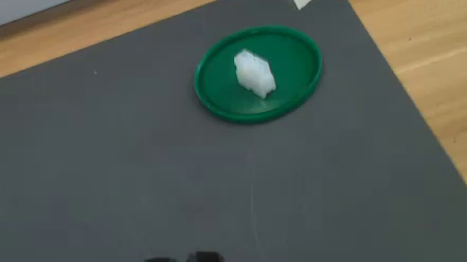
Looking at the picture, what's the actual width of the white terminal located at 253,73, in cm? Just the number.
2.3

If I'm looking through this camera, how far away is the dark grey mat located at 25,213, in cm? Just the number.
43.4

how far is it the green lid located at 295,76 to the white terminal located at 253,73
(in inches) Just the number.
1.2

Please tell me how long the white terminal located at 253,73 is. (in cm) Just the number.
3.4

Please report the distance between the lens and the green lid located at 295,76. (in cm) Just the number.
43.5

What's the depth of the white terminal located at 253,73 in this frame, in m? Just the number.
0.430

